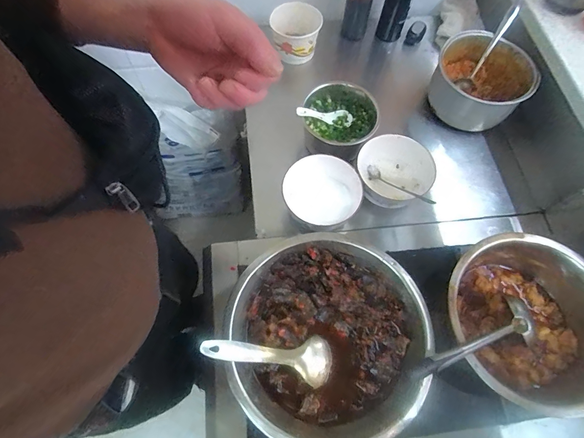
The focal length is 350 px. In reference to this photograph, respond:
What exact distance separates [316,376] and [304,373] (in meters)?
0.019

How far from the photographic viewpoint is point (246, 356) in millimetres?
498

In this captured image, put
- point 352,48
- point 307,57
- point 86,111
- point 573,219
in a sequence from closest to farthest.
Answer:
point 86,111
point 573,219
point 307,57
point 352,48

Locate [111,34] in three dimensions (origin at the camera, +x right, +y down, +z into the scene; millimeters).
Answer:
(-168, -173, 328)

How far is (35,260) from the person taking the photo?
248 mm

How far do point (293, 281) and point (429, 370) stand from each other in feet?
0.759

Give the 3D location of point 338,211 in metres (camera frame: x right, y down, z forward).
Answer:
(0.093, -0.014, 0.698)

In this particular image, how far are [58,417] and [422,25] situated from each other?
105.4 cm

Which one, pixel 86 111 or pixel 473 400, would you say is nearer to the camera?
pixel 86 111

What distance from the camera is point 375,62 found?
93.5cm

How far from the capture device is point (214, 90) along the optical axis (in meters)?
0.321

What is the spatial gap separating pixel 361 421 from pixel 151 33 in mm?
529

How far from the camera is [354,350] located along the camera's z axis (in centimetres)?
53.7

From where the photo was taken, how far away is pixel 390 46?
89.7 centimetres

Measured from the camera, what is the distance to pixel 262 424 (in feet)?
1.514

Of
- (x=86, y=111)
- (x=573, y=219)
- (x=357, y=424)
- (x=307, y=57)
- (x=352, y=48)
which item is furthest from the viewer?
(x=352, y=48)

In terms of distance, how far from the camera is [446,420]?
1.825 ft

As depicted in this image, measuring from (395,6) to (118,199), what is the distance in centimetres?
84.1

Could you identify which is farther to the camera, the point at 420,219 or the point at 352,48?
the point at 352,48

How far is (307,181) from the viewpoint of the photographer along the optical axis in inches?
27.79

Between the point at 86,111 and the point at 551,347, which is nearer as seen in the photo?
the point at 86,111

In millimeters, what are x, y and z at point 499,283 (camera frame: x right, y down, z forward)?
(360, 113, 609)

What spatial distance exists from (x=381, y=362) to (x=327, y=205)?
0.307 m
